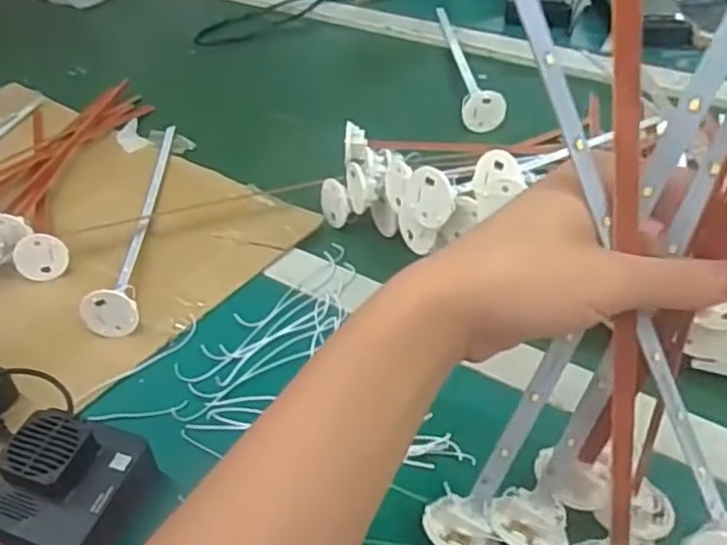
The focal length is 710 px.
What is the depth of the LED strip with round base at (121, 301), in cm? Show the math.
Edges: (166, 128), (124, 337)
Physical size ≈ 17.5 cm
Size in the image = √((166 - 124)² + (337 - 128)²) = 213 px
Distance = focal length × physical size / size in the image = 710 × 17.5 / 213 = 58.3 cm
